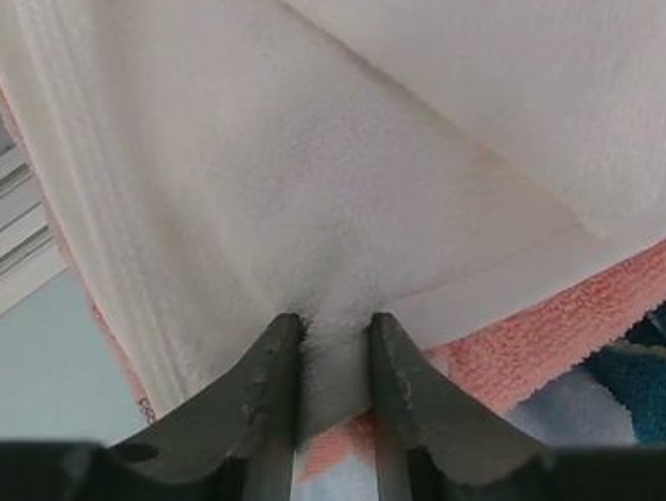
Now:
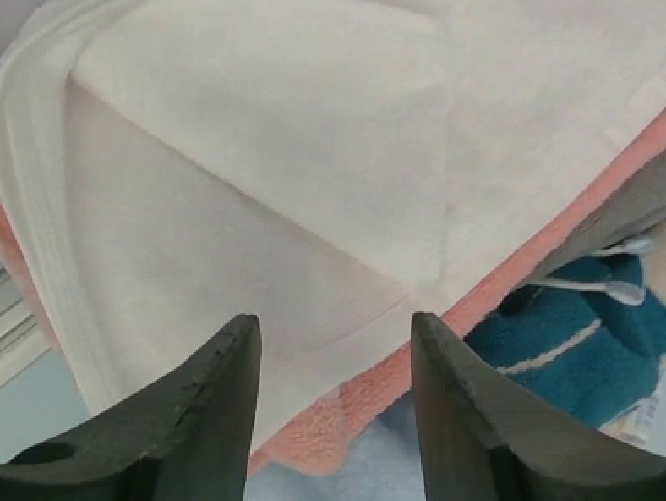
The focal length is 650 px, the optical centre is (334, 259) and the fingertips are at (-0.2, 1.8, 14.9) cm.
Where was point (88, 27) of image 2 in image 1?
out of view
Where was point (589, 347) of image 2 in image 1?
out of view
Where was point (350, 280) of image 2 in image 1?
[497, 194]
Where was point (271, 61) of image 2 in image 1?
out of view
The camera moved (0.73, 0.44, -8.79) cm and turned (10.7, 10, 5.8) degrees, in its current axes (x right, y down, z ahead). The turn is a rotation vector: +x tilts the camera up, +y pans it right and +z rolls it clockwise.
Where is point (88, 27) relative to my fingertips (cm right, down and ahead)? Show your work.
Match in image 1: out of view, so can't triangulate
Depth ≈ 23.3 cm
Right of the camera = (x - centre x) * depth / focal length = (88 - 334) * 23.3 / 650 = -8.8 cm
Down from the camera = (y - centre y) * depth / focal length = (27 - 259) * 23.3 / 650 = -8.3 cm
Offset = (right, down, depth) - fingertips = (-8.8, -8.3, 23.3) - (-0.2, 1.8, 14.9) = (-8.6, -10.1, 8.4) cm
If I closed now, would that point be between the fingertips? no
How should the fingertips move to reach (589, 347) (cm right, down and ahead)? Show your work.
Match in image 1: out of view, so can't triangulate
Depth ≈ 28.8 cm
Right of the camera = (x - centre x) * depth / focal length = (589 - 334) * 28.8 / 650 = 11.3 cm
Down from the camera = (y - centre y) * depth / focal length = (347 - 259) * 28.8 / 650 = 3.9 cm
Offset = (right, down, depth) - fingertips = (11.3, 3.9, 28.8) - (-0.2, 1.8, 14.9) = (11.5, 2.1, 13.9) cm
If I closed now, would that point be between the fingertips? no
